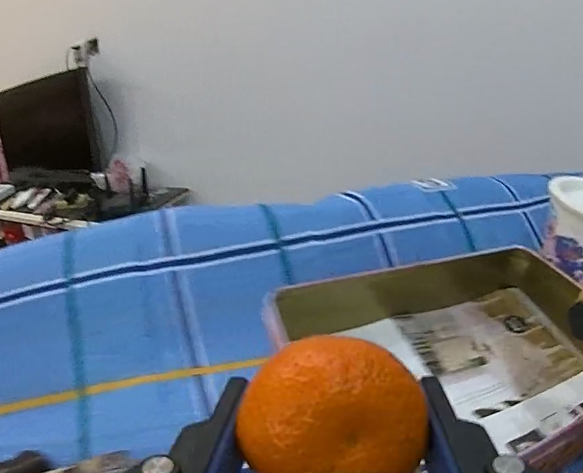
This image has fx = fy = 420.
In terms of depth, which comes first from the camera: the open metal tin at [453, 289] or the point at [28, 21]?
The open metal tin at [453, 289]

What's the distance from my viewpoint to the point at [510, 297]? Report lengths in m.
0.290 m

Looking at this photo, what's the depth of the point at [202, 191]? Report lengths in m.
1.578 m

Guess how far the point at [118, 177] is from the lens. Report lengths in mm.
1507 mm

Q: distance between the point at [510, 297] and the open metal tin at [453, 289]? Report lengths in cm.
5.5 cm

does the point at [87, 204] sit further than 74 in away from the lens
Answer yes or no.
No

